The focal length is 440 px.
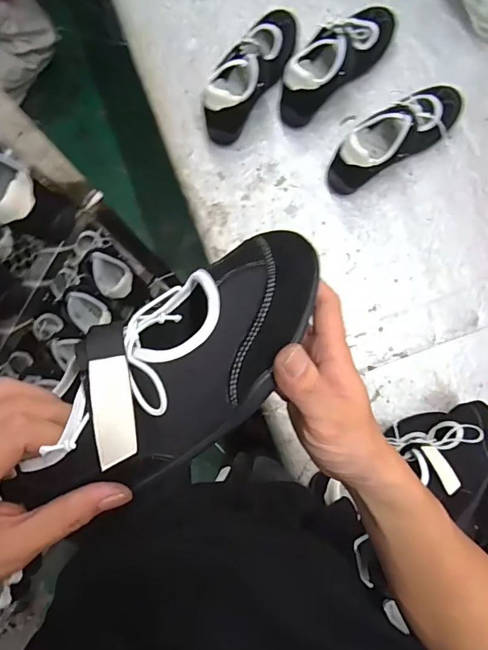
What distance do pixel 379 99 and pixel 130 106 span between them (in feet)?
3.38

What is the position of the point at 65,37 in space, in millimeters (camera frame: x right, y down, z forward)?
(-571, -916, 1393)

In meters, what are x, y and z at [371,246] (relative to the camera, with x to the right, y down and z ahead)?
(0.203, -0.125, 0.697)

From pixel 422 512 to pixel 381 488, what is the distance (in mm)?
38

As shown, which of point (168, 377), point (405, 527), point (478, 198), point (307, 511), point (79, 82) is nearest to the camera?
point (168, 377)

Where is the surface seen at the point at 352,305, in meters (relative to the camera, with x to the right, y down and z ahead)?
(0.174, -0.032, 0.703)

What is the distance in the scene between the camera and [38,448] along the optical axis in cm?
21.3

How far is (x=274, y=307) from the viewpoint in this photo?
24.2 cm

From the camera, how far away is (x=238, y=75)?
730 millimetres

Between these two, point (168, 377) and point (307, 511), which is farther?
point (307, 511)

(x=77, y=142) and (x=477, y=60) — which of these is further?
(x=77, y=142)

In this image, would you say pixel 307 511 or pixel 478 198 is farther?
pixel 478 198

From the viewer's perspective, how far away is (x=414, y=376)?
67.9cm

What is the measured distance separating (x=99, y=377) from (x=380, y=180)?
63.0 centimetres

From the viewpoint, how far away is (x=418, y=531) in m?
0.30

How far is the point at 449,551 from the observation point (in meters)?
0.30

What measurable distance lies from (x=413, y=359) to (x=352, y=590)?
387 mm

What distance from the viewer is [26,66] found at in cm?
133.3

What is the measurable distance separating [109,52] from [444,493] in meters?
1.55

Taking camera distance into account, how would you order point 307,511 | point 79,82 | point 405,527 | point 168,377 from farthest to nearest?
1. point 79,82
2. point 307,511
3. point 405,527
4. point 168,377

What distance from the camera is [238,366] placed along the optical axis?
0.24m

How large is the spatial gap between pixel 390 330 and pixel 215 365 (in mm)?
509

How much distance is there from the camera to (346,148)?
2.080 feet
